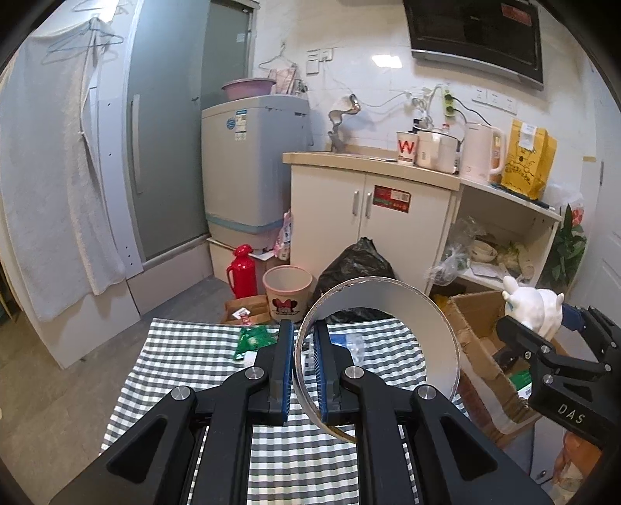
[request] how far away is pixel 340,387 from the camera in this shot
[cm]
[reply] It's about 7.4 centimetres away.
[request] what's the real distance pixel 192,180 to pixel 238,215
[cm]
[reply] Just about 38.0 centimetres.
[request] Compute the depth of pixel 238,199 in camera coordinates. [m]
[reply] Close to 1.114 metres.
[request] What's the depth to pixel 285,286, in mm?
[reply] About 1198 millimetres.
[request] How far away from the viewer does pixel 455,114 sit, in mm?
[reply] 800 millimetres or so.
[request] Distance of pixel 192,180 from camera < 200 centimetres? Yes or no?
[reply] yes
